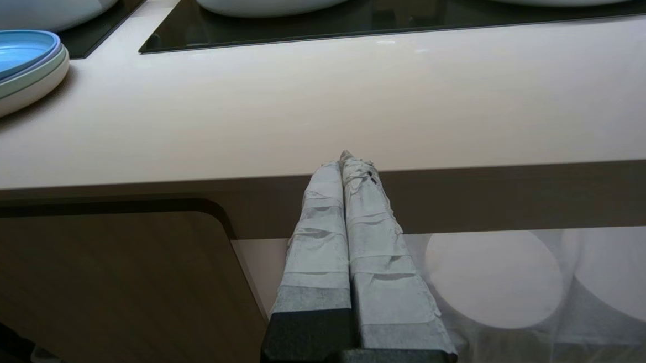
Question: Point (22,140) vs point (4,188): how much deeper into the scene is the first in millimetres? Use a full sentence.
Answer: The extra depth of point (22,140) over point (4,188) is 47 millimetres.

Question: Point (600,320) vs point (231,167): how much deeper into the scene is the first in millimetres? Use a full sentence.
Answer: The extra depth of point (600,320) over point (231,167) is 316 millimetres.

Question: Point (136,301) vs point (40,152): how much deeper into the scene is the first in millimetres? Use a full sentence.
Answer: The extra depth of point (136,301) over point (40,152) is 116 millimetres.

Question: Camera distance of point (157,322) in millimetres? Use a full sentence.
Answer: Looking through the camera, point (157,322) is about 491 millimetres away.

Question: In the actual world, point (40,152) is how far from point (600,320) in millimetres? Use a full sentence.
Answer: distance from point (40,152) to point (600,320) is roughly 835 millimetres

